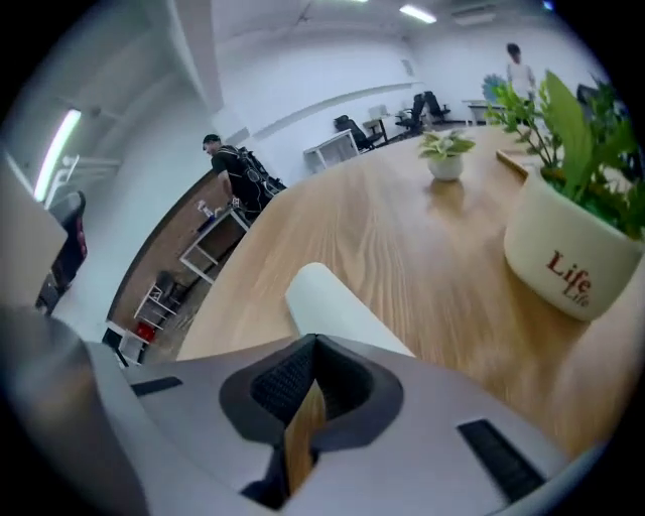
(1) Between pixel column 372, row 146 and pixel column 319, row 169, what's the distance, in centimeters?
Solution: roughly 133.3 centimeters
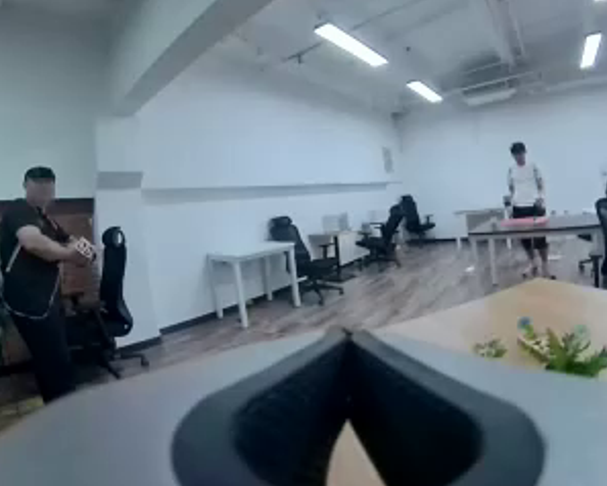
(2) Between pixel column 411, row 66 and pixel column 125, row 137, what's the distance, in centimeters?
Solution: roughly 436.6 centimeters
